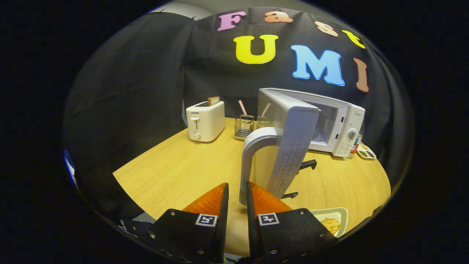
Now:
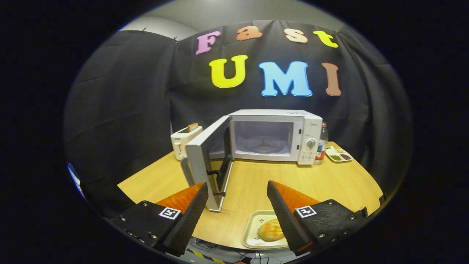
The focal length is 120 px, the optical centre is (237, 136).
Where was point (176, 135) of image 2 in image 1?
[193, 108]
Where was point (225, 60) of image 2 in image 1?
[252, 37]
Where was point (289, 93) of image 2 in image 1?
[322, 79]
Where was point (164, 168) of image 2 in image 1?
[174, 151]
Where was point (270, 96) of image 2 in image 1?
[302, 78]
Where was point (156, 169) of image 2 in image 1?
[163, 152]
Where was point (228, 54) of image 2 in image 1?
[255, 32]
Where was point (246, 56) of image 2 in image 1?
[276, 36]
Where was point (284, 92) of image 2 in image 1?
[317, 77]
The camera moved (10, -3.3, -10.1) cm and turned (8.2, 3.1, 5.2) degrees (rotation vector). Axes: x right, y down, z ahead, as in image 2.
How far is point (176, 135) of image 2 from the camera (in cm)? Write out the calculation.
Match in image 1: (193, 108)
Lens distortion: too large to triangulate
Depth ≈ 53.2 cm
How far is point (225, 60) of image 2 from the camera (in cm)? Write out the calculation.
Match in image 1: (252, 37)
Lens distortion: too large to triangulate
Depth ≈ 74.8 cm
